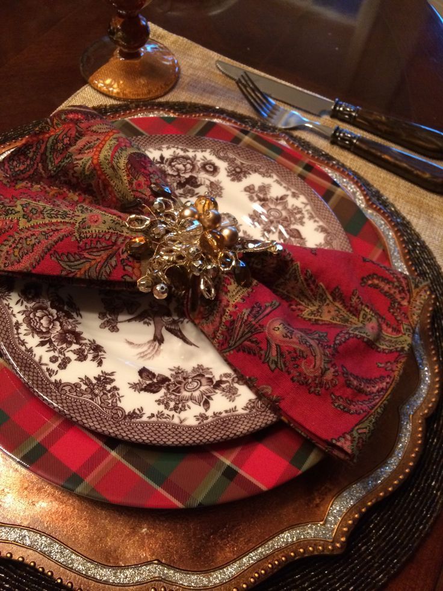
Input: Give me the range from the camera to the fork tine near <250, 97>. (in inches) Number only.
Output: 21.3
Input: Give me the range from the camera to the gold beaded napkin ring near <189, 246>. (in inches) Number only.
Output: 15.1
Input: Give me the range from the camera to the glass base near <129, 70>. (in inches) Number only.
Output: 21.5
